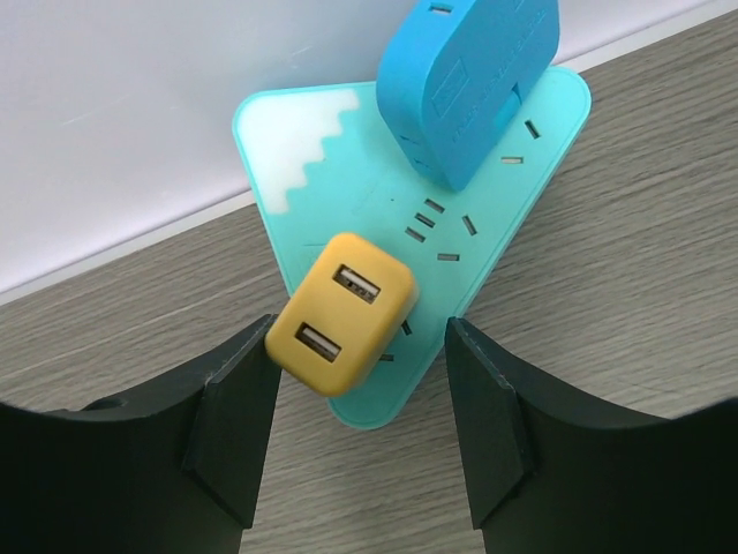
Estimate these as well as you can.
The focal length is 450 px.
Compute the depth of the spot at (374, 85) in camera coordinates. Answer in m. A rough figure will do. 0.17 meters.
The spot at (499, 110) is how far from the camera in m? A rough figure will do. Close to 0.14 meters.
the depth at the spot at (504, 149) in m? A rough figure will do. Somewhere near 0.16 meters.
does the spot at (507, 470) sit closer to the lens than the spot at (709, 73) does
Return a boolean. true
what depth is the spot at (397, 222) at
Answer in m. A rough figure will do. 0.16 meters or so.
